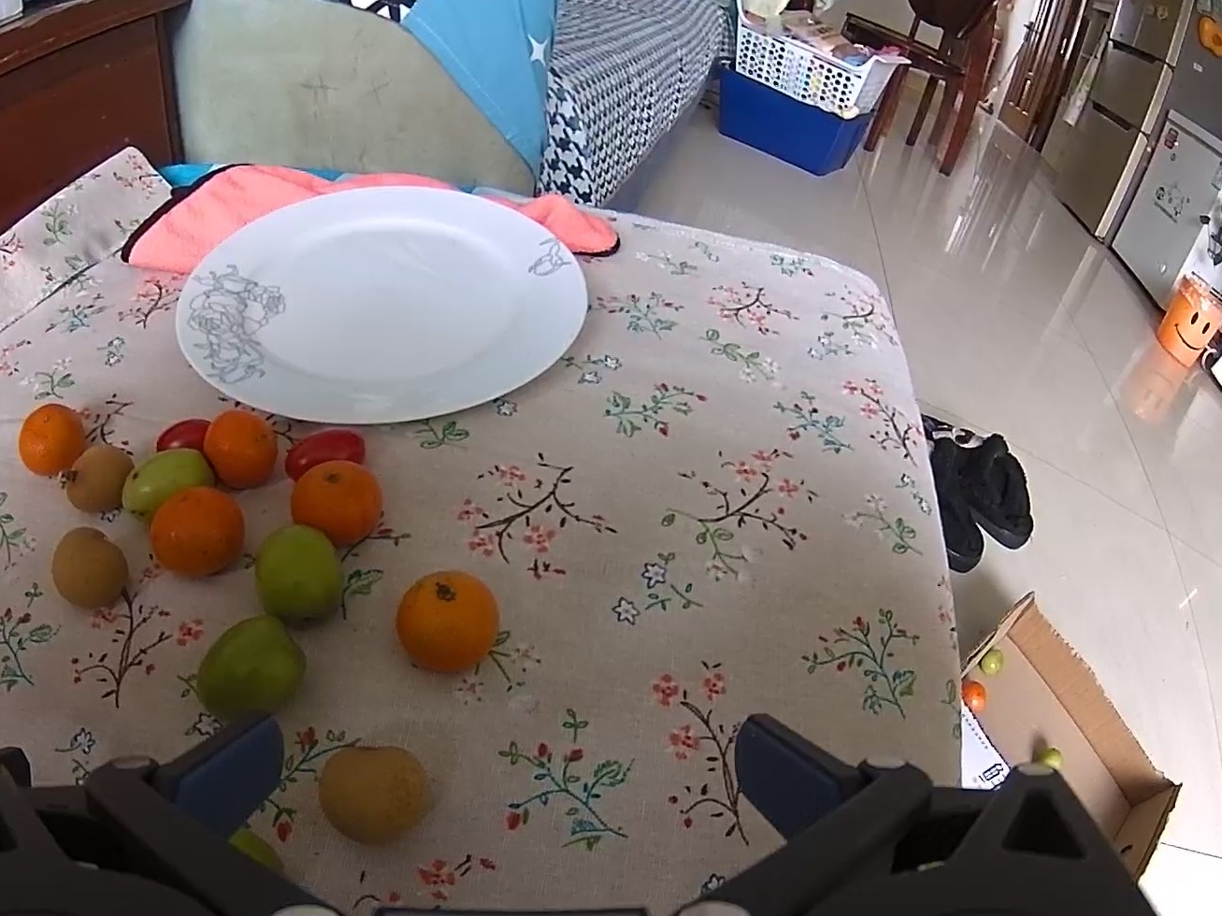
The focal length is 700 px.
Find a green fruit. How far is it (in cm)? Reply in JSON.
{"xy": [296, 570], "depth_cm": 20.8}
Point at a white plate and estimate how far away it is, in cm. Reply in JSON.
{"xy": [359, 304], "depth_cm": 32.7}
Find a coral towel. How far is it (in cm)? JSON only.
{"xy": [235, 194], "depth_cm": 36.4}
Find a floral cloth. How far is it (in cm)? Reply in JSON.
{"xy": [697, 520], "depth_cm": 26.5}
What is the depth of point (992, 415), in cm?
91.8
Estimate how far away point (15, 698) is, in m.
0.194
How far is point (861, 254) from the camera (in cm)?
120.3
